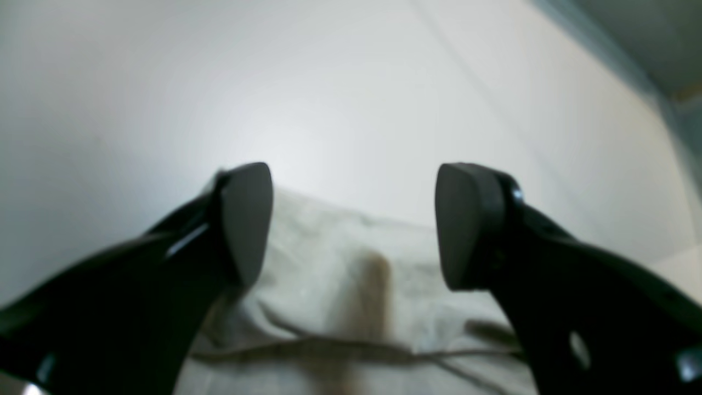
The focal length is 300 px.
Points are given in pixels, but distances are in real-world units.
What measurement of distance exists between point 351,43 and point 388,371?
241 mm

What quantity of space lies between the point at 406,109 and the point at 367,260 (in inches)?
5.27

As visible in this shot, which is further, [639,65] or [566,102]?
[639,65]

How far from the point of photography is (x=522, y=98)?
0.333m

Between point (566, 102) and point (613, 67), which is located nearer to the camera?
point (566, 102)

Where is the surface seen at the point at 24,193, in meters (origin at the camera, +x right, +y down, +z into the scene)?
(-0.144, -0.003, 0.126)

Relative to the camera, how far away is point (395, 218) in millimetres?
203

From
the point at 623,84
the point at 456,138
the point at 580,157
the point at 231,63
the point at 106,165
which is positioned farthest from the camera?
the point at 623,84

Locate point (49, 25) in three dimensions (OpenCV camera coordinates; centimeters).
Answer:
(-16.3, -9.3, 15.4)

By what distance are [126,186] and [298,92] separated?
0.116 metres

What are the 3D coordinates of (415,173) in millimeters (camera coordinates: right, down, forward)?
(45, -20, 225)

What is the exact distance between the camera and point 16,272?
0.116 m

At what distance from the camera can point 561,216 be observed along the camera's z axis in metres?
0.287

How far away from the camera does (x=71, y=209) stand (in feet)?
0.429

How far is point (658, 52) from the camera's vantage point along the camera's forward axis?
21.73 inches

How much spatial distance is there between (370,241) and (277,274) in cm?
5.9

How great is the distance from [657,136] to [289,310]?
643 millimetres

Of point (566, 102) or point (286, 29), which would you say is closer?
point (286, 29)

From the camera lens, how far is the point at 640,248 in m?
0.333

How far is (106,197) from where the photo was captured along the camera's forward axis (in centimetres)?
13.8

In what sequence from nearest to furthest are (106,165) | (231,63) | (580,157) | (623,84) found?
(106,165)
(231,63)
(580,157)
(623,84)

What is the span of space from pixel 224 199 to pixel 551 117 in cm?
38.8

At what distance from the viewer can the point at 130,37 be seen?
0.558 ft
